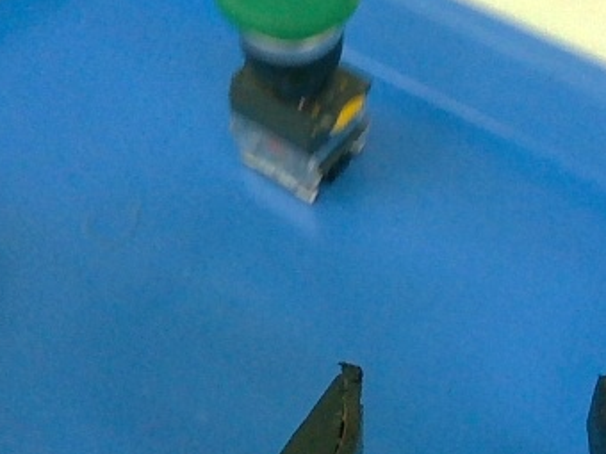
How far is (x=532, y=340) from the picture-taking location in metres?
0.211

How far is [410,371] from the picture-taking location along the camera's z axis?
208 mm

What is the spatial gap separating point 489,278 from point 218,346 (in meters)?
0.086

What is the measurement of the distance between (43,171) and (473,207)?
144 millimetres

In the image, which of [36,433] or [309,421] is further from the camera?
[36,433]

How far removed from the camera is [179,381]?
21.0cm

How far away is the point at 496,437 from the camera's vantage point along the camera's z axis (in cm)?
19.5

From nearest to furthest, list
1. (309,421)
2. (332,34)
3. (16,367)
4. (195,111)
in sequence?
1. (309,421)
2. (332,34)
3. (16,367)
4. (195,111)

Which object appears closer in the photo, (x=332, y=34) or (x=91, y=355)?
(x=332, y=34)

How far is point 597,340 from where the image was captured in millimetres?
209

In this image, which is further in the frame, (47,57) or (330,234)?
(47,57)

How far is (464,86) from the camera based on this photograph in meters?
0.254

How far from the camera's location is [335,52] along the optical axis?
0.649 ft

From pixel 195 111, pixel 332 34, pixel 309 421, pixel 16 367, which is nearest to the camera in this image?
pixel 309 421

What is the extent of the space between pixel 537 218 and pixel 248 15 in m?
0.116

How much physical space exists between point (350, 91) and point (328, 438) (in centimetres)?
14.4

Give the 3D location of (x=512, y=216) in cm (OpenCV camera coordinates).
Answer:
(7.0, -0.4, 23.5)

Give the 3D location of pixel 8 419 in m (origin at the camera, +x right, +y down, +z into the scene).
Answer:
(-0.079, 0.052, 0.207)

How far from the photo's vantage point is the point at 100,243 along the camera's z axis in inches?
9.33

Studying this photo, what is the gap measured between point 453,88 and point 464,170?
0.033 m

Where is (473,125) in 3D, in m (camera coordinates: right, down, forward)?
(0.062, -0.037, 0.256)

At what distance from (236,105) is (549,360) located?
0.403 feet

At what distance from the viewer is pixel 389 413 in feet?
0.659
